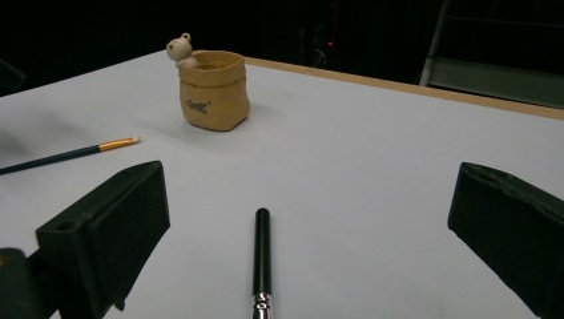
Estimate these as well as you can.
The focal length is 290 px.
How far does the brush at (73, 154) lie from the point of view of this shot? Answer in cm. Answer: Its depth is about 31.0 cm.
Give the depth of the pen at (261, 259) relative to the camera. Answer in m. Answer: It's 0.186 m away.
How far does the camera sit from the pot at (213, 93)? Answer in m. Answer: Close to 0.320 m.
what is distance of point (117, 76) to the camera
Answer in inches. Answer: About 20.7 in from the camera.
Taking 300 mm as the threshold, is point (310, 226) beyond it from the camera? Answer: no
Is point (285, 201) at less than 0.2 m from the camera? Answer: no
